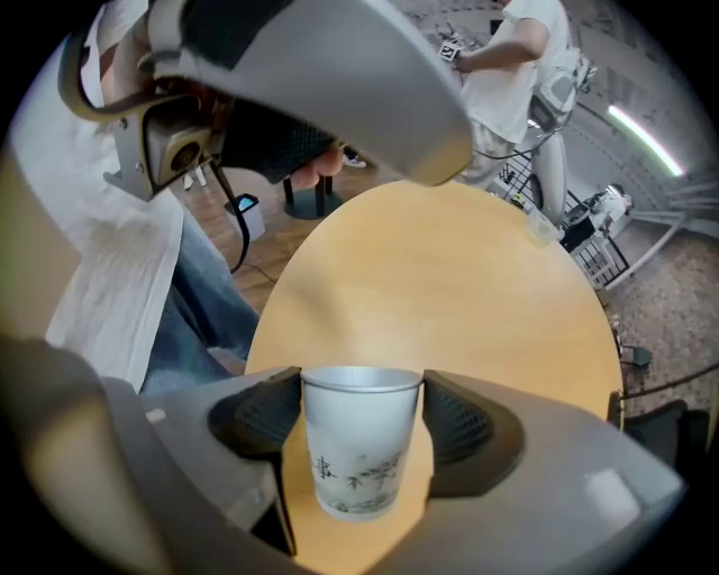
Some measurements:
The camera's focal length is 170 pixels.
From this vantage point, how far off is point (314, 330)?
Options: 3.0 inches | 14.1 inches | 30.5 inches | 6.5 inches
6.5 inches
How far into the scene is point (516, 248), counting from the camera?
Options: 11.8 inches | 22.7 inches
11.8 inches
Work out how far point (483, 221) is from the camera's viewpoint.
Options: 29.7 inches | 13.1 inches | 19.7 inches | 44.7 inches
13.1 inches
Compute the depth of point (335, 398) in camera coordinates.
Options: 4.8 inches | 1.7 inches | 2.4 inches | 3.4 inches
2.4 inches
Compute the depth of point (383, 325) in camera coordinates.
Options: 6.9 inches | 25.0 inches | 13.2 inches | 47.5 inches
6.9 inches
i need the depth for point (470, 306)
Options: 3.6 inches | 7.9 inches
7.9 inches
